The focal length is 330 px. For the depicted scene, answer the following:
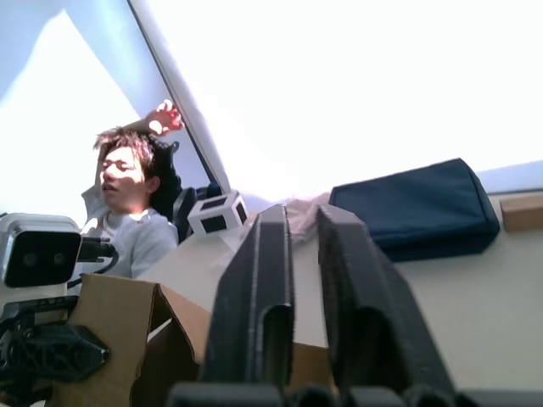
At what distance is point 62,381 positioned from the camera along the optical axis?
17.5 cm

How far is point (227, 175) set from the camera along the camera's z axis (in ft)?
3.667

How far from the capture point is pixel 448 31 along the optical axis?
57.7 centimetres

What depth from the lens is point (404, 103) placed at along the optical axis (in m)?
0.684

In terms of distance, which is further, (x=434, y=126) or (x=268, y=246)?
(x=434, y=126)

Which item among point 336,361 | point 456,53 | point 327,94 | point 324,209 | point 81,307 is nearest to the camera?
point 336,361

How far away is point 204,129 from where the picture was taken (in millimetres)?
1070

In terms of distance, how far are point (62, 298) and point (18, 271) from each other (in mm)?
32

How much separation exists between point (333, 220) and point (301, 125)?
80.6cm

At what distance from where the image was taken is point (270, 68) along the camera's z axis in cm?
82.5

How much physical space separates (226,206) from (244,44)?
1.351 feet

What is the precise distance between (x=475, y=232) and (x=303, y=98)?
519 mm

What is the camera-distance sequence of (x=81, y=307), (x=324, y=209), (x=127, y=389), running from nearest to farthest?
(x=324, y=209) < (x=127, y=389) < (x=81, y=307)

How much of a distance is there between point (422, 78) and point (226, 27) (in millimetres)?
496

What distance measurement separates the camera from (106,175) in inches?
38.69

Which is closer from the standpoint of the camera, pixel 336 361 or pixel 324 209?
pixel 336 361

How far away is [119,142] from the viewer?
3.309 ft

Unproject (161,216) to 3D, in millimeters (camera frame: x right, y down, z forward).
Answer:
(-349, 48, 1055)

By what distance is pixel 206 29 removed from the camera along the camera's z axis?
87.4 cm

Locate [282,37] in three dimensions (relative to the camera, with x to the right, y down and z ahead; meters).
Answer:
(0.025, -0.380, 0.764)

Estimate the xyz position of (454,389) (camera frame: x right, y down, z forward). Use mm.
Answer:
(29, 30, 51)

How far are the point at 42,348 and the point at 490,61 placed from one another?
0.714 m

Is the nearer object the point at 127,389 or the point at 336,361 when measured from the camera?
the point at 336,361
